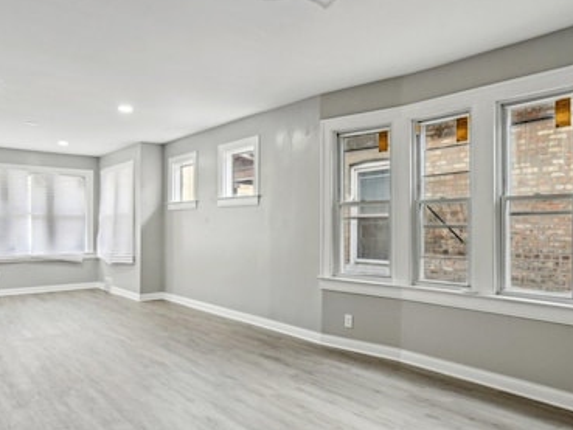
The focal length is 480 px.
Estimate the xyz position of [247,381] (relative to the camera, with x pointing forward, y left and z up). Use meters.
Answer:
(3.81, 0.32, -1.35)

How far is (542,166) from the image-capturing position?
360 centimetres

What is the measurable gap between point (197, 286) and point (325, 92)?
3.52 metres

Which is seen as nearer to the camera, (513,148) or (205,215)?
(513,148)

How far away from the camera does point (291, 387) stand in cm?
367

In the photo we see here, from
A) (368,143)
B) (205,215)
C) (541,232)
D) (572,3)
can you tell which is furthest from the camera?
(205,215)

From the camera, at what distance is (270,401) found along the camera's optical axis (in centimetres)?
338

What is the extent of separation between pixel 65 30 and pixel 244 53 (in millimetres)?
1310

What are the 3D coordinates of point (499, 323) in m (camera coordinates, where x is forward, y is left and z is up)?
(3.65, -1.63, -0.84)

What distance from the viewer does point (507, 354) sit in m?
3.60

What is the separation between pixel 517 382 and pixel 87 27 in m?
4.01

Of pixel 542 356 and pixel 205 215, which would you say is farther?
pixel 205 215

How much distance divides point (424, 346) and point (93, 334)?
11.9 feet

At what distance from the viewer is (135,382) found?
3.76m

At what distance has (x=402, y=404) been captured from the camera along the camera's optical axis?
333cm

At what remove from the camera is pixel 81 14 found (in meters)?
3.16

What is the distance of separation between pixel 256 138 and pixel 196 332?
96.1 inches

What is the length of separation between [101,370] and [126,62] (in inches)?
104

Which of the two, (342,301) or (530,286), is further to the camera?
(342,301)

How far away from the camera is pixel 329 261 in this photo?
4949mm

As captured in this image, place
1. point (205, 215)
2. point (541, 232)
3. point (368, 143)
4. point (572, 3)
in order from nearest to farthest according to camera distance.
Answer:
point (572, 3) → point (541, 232) → point (368, 143) → point (205, 215)

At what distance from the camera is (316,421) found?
9.97 ft

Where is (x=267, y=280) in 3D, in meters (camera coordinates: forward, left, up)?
(5.74, 0.23, -0.79)
